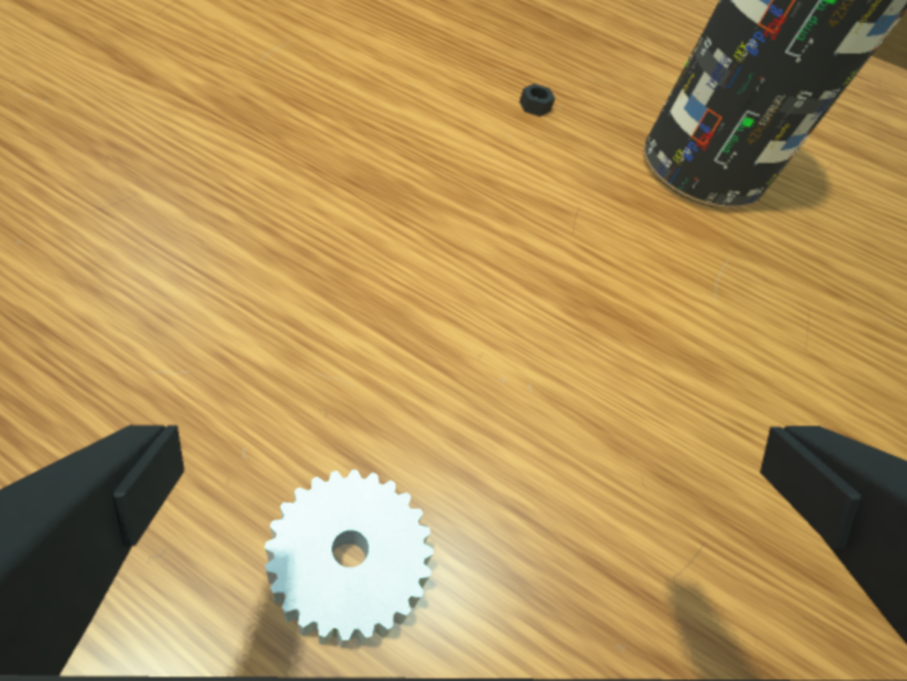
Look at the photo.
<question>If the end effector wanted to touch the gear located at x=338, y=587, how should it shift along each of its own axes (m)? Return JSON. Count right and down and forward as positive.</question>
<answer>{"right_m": -0.032, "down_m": 0.065, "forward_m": 0.036}</answer>
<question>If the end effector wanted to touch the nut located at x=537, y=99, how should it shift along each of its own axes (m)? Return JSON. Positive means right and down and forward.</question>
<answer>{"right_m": 0.054, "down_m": -0.066, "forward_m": 0.256}</answer>
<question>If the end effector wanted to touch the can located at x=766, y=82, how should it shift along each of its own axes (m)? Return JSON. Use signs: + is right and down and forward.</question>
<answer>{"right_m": 0.135, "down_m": -0.071, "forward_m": 0.179}</answer>
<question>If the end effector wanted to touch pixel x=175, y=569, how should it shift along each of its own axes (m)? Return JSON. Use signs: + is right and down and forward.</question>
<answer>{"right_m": -0.081, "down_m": 0.067, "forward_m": 0.045}</answer>
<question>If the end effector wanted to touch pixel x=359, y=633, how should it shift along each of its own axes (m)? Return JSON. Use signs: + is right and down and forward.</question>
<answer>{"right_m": -0.026, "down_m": 0.075, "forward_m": 0.030}</answer>
